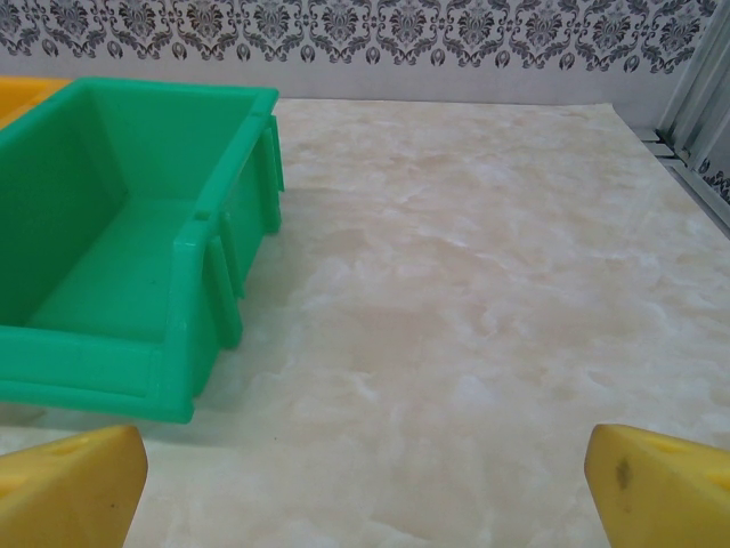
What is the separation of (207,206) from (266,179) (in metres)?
0.081

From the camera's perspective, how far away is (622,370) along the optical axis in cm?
21.6

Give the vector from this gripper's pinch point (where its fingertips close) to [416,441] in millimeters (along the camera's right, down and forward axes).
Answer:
(21, 33, 95)

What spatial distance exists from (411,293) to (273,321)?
0.077 m

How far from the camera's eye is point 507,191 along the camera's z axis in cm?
32.7

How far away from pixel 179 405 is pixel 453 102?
0.385 m

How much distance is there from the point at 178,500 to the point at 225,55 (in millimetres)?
383

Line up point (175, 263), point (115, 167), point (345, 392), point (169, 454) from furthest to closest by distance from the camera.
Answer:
1. point (115, 167)
2. point (345, 392)
3. point (169, 454)
4. point (175, 263)

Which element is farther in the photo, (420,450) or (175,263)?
(420,450)

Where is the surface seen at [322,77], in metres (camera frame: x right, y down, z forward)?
(-0.041, -0.191, 0.424)

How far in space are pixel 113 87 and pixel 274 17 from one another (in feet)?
0.632

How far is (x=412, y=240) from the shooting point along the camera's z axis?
285 millimetres

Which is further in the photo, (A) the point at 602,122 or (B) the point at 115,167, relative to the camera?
(A) the point at 602,122

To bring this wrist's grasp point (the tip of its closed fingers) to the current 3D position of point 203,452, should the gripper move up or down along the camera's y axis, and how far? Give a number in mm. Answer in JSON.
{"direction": "down", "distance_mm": 36}

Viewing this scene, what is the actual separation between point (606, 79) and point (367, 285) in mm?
341

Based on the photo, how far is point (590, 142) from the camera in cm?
38.6

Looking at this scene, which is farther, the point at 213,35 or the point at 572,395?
the point at 213,35

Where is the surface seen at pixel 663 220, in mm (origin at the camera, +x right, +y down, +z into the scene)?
(206, -40, 306)

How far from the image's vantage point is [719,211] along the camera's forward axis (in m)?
0.353

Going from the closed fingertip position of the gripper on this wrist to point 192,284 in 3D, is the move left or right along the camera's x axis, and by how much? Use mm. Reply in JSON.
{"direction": "left", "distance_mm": 62}

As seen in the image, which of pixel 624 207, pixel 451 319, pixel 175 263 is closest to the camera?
pixel 175 263

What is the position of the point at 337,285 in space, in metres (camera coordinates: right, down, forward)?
(-0.016, 0.004, 0.254)

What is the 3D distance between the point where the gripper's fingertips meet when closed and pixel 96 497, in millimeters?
50

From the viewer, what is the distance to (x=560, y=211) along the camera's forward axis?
31.1 centimetres

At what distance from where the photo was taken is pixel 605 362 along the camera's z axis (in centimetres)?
22.0

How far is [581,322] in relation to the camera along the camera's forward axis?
0.781ft

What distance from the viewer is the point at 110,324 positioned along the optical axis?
0.226 m
